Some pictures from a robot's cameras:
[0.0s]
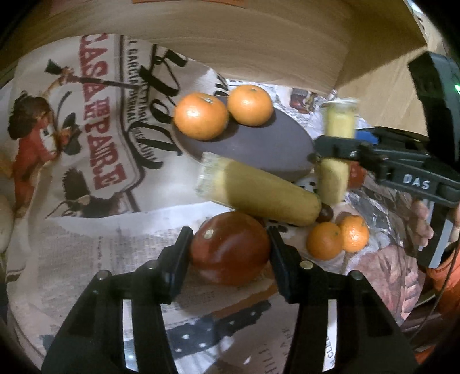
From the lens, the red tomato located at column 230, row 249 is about 3.4 inches away.
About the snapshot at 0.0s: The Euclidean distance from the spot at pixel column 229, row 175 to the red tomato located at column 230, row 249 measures 2.0 inches.
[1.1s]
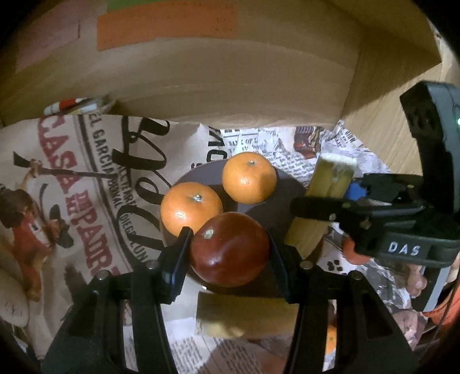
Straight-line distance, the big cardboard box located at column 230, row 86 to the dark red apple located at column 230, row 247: 10.3 inches.
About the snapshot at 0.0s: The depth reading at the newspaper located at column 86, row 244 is 4.0 inches.
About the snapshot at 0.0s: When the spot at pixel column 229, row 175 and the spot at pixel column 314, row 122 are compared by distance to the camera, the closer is the spot at pixel column 229, row 175.
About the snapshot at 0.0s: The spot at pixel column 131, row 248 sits 4.6 inches from the camera.
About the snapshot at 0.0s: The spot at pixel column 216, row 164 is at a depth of 4.6 inches.
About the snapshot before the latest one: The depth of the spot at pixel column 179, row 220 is 5.7 inches.
